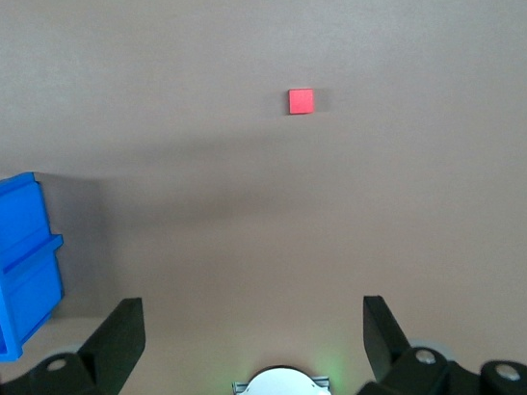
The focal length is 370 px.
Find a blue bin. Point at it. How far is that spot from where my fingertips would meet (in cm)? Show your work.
Where the fingertips would meet: at (254, 303), depth ≈ 16.4 cm
Blue bin: at (13, 276), depth ≈ 54.3 cm
Ahead = object depth − fingertip depth = 54.3 − 16.4 = 37.9 cm
Right of the fingertips ≈ -37.9 cm
Down from the fingertips ≈ 10.2 cm
Distance = √(ahead² + right² + down²) = √(37.9² + (-37.9)² + 10.2²) = 54.6 cm
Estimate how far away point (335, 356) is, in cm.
70.4
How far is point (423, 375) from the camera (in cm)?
9.6
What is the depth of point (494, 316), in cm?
67.6
